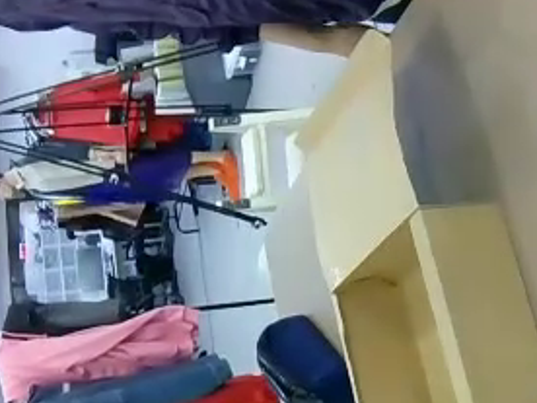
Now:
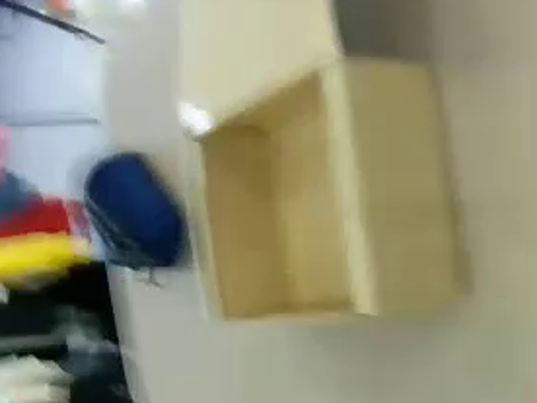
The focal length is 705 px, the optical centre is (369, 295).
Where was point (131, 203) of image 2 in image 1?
[296, 357]
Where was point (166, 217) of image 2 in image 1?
[331, 368]
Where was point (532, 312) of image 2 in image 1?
out of view
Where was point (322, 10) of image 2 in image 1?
[402, 171]
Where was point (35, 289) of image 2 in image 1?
out of view
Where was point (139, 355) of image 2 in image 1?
out of view
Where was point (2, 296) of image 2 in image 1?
out of view
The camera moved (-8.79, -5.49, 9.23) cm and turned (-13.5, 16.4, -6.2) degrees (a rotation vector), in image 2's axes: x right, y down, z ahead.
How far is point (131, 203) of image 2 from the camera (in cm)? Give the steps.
In image 1: (296, 357)
Lens distortion: too large to triangulate
Depth ≈ 85.2 cm
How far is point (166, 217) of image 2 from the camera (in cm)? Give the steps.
In image 1: (331, 368)
Lens distortion: too large to triangulate
Depth ≈ 83.8 cm
